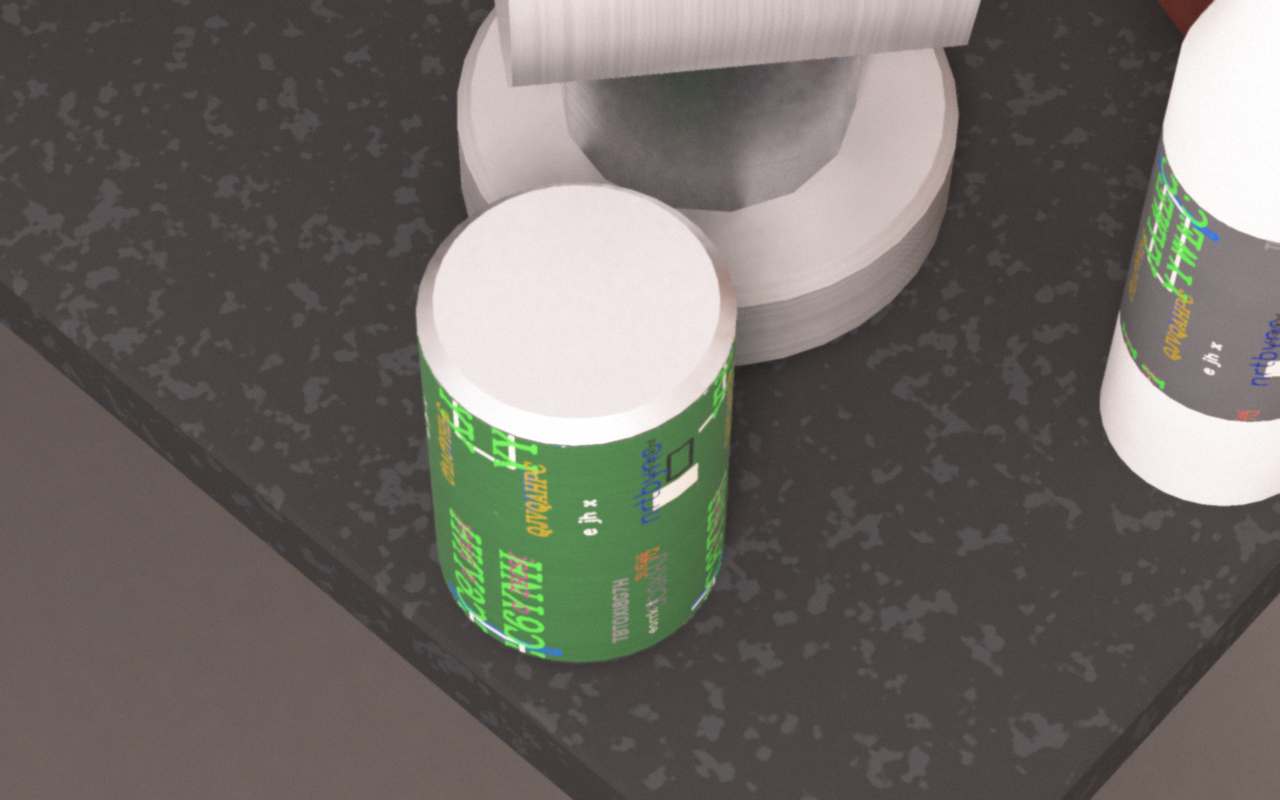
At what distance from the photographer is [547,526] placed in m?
0.723

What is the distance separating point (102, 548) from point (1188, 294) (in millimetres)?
1155

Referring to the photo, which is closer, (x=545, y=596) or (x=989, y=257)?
(x=545, y=596)

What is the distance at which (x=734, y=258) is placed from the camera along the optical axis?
80.9 centimetres

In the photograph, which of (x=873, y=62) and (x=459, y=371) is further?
(x=873, y=62)

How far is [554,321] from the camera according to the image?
2.317ft

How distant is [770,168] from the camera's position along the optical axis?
2.652 feet

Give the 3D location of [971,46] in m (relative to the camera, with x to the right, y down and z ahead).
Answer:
(0.096, -0.102, 0.895)

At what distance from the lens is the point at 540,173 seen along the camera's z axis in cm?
82.4

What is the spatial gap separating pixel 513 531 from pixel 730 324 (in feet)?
0.240

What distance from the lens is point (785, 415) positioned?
824 mm

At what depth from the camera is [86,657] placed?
176.4 centimetres

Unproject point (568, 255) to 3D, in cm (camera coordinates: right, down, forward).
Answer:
(-1.7, -3.3, 71.7)

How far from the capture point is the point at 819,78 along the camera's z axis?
2.590 ft

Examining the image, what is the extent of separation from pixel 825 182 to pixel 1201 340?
120 mm

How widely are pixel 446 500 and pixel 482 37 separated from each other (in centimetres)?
16.3

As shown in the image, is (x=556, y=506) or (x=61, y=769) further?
(x=61, y=769)

